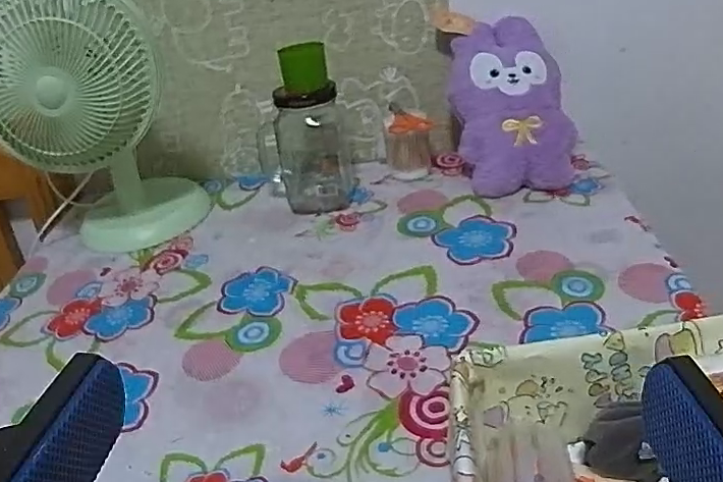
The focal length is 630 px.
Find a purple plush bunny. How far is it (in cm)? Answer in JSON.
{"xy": [518, 139], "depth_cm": 68.4}
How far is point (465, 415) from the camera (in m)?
0.282
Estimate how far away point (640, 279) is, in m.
0.523
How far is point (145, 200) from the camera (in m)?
0.748
